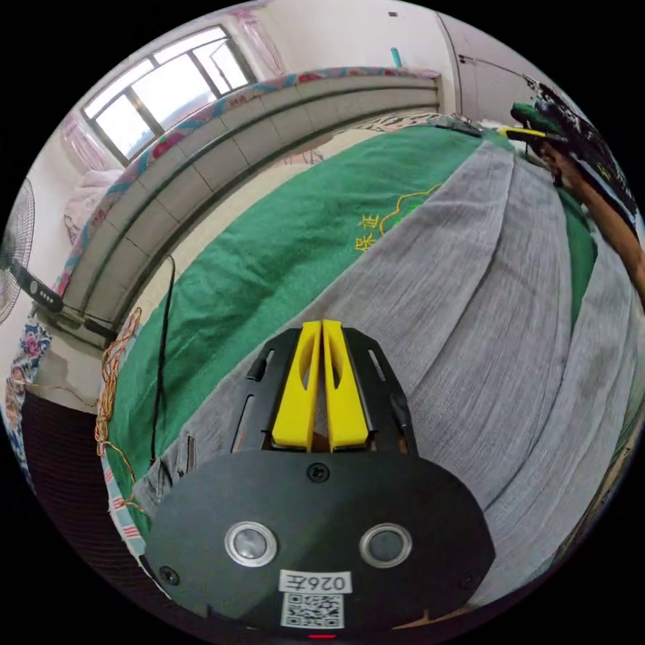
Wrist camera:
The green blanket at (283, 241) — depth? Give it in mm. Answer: The green blanket at (283, 241) sits about 225 mm away.
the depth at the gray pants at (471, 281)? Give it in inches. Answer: Roughly 5.2 in from the viewpoint.
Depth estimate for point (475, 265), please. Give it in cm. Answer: Maybe 13.5 cm.
